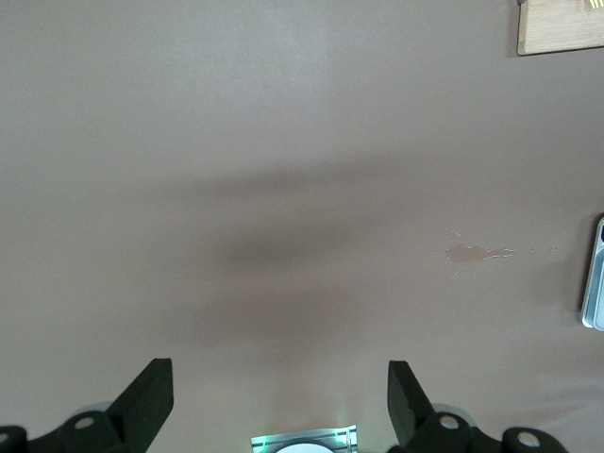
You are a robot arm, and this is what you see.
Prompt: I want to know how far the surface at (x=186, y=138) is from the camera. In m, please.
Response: about 0.487 m

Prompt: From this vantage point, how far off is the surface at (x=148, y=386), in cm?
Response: about 12.7 cm

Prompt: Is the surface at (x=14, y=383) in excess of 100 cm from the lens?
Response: no

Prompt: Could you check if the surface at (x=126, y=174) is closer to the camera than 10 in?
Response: no

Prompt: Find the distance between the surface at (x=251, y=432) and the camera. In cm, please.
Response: about 66.3 cm

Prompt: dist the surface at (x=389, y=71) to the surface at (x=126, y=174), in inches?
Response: about 14.9 in

